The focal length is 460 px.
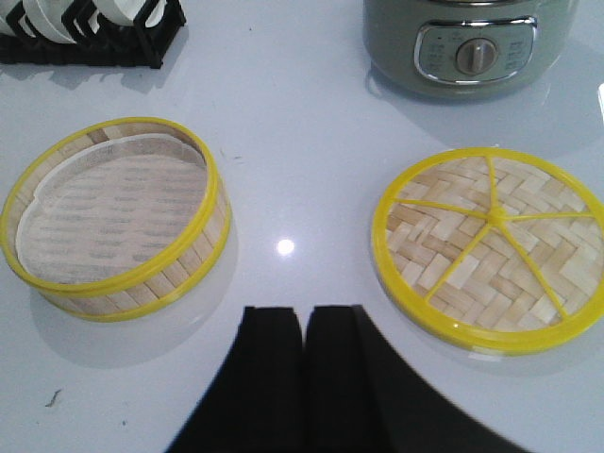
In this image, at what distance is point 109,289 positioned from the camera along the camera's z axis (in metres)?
0.410

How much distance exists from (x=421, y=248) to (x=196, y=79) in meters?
0.413

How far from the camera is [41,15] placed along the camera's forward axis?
64.7 centimetres

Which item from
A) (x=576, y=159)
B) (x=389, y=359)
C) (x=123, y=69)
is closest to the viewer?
(x=389, y=359)

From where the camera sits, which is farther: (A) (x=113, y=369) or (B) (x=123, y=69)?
(B) (x=123, y=69)

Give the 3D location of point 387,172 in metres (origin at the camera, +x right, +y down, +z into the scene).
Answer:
(0.100, -0.049, 0.527)

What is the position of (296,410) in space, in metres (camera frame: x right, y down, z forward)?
(0.000, 0.033, 0.079)

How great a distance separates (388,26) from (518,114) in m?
0.185

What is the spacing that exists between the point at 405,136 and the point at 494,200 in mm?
152

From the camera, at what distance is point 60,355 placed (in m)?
0.448

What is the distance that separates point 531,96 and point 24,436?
0.639 meters

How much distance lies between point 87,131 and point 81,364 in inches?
9.92

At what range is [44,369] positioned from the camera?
1.450ft

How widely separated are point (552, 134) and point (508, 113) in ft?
0.178

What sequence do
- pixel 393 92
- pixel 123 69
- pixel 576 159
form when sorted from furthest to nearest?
pixel 123 69 → pixel 393 92 → pixel 576 159

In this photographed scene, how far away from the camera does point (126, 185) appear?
0.519 meters

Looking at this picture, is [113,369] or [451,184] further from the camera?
[451,184]

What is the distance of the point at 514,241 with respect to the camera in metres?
0.413

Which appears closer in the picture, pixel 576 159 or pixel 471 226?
pixel 471 226

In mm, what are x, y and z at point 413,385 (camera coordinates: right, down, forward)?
(20, 30, 83)

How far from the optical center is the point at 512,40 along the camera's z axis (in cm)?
47.6

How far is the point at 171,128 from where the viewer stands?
1.708ft

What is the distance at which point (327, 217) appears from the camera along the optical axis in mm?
502
